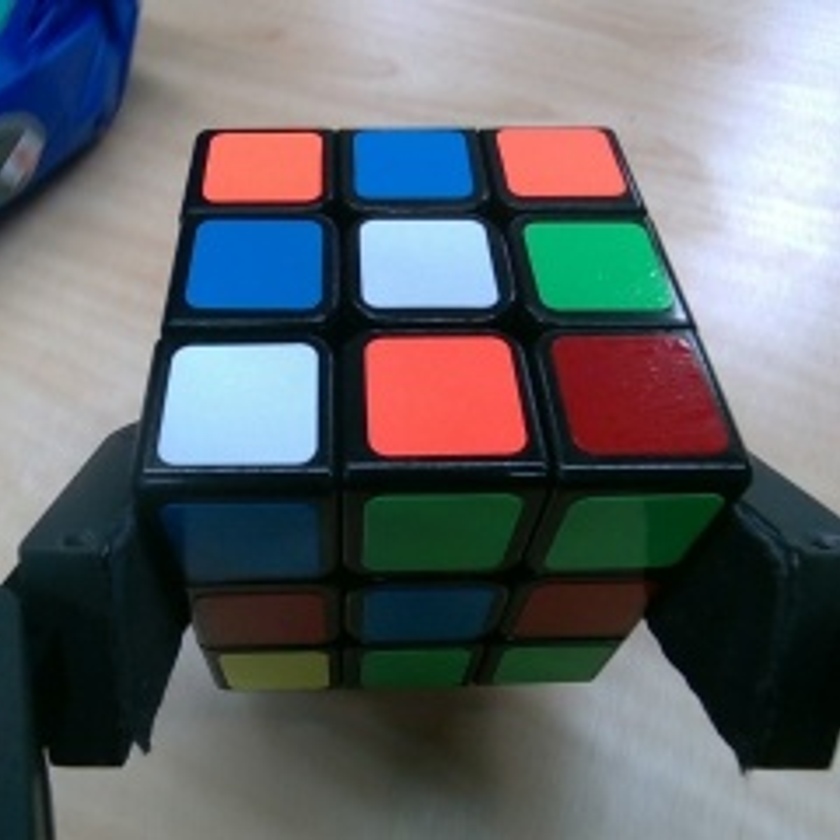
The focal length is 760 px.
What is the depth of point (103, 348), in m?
0.166
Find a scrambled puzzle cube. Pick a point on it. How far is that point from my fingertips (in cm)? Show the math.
Where the fingertips would meet: at (407, 463), depth ≈ 11.2 cm
Scrambled puzzle cube: at (446, 456), depth ≈ 6.4 cm
Ahead = object depth - fingertip depth = 6.4 - 11.2 = -4.8 cm
Right of the fingertips ≈ -0.1 cm
Down from the fingertips ≈ -0.3 cm
Straight-line distance = √(ahead² + right² + down²) = √((-4.8)² + (-0.1)² + (-0.3)²) = 4.8 cm
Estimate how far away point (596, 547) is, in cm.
7.2
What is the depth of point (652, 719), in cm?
12.1
